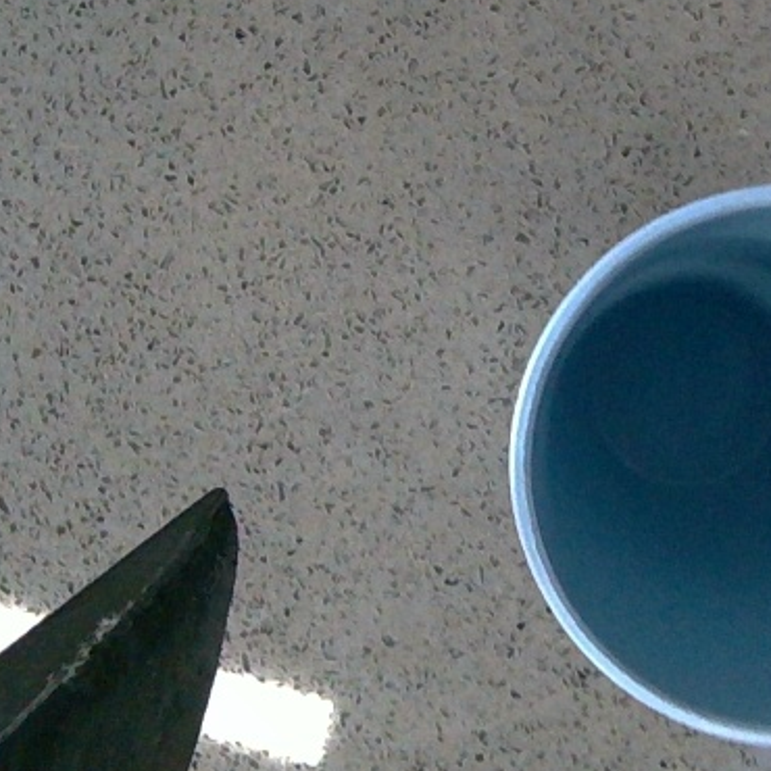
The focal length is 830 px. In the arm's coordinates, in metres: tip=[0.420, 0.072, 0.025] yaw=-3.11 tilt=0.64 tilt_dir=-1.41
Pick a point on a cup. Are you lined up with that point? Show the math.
Cup: at (755, 396)
Going straight down, the gripper lands at: (565, 513)
Gap right in the picture ~ 0.050 m
Gap up in the picture ~ 0.021 m
Picture right, in the arm's axes = (cos(yaw), sin(yaw)) = (cos(-3.11), sin(-3.11)) = (-1.000, -0.032)
Picture up, in the arm's axes = (-sin(yaw), cos(yaw)) = (0.032, -1.000)
Move = gap right * picture right + gap up * picture up = 0.050 * (-1.000, -0.032) + 0.021 * (0.032, -1.000) = (-0.049, -0.023) m
Target = tip + move = (0.420, 0.072) + (-0.049, -0.023) = (0.371, 0.049) m
Distance to move = sqrt((-0.049)**2 + (-0.023)**2) = 0.054 m
Lined up (within 0.02 m)? 0.054 >= 0.02, so no
